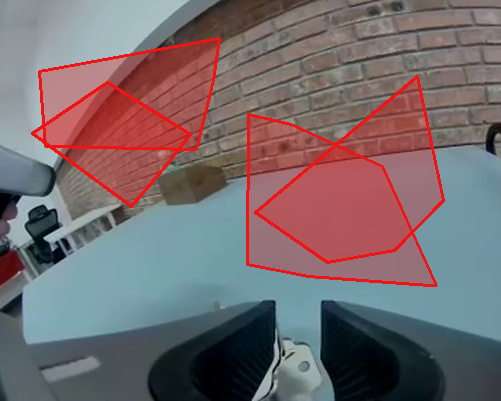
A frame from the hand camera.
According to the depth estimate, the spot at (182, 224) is 20.7 in from the camera.
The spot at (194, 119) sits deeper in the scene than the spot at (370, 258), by 26.7 in.
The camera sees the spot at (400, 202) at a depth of 10.5 in.
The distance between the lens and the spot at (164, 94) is 35.8 in.
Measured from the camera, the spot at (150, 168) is 46.4 in away.
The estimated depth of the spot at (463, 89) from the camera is 13.3 in.
